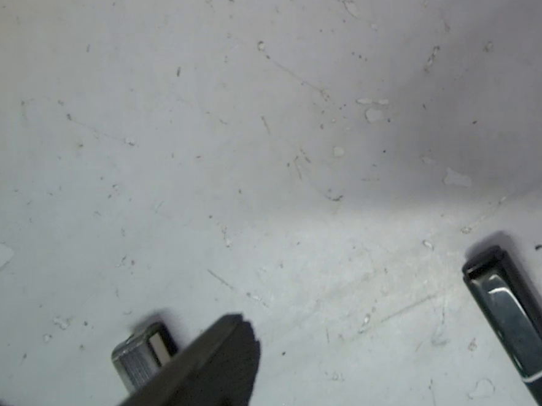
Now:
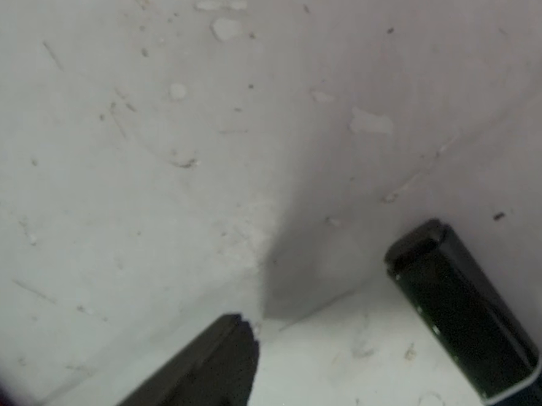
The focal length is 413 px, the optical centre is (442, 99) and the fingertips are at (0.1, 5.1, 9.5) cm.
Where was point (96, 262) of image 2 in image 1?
[266, 262]
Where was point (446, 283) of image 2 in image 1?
[501, 291]
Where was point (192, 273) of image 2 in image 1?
[329, 274]
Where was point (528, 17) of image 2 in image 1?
out of view
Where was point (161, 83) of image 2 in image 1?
[329, 146]
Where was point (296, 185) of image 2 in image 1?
[406, 217]
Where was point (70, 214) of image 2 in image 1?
[255, 227]
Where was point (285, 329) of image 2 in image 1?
[386, 320]
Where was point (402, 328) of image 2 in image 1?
[468, 325]
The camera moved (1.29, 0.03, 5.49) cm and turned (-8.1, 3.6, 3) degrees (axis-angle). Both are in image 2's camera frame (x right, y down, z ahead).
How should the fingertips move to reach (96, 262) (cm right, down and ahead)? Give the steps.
Same point in image 1: (266, 262)
Lens distortion: small
Corrected for the turn = (266, 262) rotated by (8.1, -3.6, -3) degrees = (251, 211)
Disparity in x = 251 - 96 = 155 px
Pixels from centre = 251 - 442 = -191 px
Depth = (focal length · move right - pixels from centre · move ahead) / disparity = (413 · 1.29 - (-191) · 5.49) / 155 = (532.77 - (-1048.59)) / 155 = 1581.36 / 155 = 10.2 cm
Right of the camera ≈ -8.6 cm
Down from the camera ≈ 3.8 cm
From the fingertips = (right, down, depth) - fingertips = (-8.6, 3.8, 10.2) - (0.1, 5.1, 9.5) = (-8.7, -1.3, 0.7) cm
Between the fingers? no
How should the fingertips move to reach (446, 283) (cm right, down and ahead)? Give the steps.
Same point in image 1: (501, 291)
Lens distortion: small, but non-square pixels can throw off triangulation
Depth by eye ≈ 9.0 cm
Right of the camera ≈ 0.1 cm
Down from the camera ≈ 3.7 cm
From the fingertips = (right, down, depth) - fingertips = (0.1, 3.7, 9.0) - (0.1, 5.1, 9.5) = (0.0, -1.4, -0.5) cm
Between the fingers? maybe
